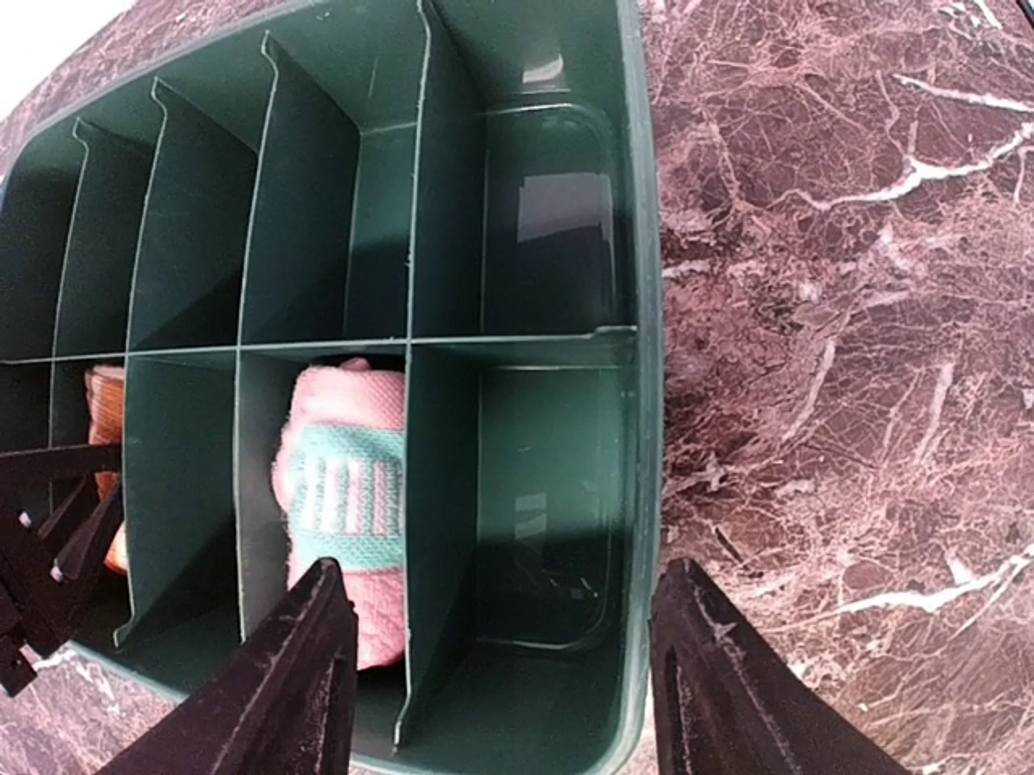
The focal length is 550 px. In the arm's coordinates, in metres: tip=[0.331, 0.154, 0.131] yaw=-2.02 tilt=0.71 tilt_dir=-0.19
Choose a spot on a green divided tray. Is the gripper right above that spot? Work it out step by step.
Green divided tray: pixel (163, 242)
Going straight down, the gripper lands at: (580, 496)
Offset right in the picture ≈ -0.153 m
Offset up in the picture ≈ 0.096 m
Picture right, in the arm's axes = (cos(yaw), sin(yaw)) = (cos(-2.02), sin(-2.02)) = (-0.434, -0.901)
Picture up, in the arm's axes = (-sin(yaw), cos(yaw)) = (0.901, -0.434)
Move = offset right × picture right + offset up × picture up = -0.153 × (-0.434, -0.901) + 0.096 × (0.901, -0.434) = (0.153, 0.096) m
Goal = tip + move = (0.331, 0.154) + (0.153, 0.096) = (0.484, 0.250) m
Distance to move = √(0.153² + 0.096²) = 0.181 m
Lined up (within 0.02 m)? 0.181 ≥ 0.02, so no
